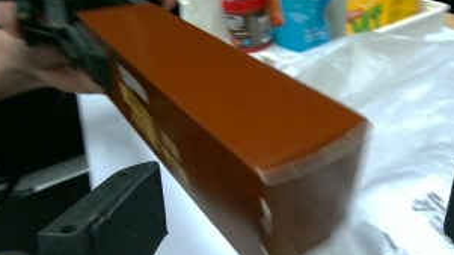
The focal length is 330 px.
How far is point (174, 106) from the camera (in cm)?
12.9
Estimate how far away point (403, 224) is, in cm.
23.5
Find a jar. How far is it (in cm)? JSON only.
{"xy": [243, 2], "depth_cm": 46.1}
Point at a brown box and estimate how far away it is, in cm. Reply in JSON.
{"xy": [192, 76], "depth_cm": 14.1}
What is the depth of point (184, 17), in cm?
45.5
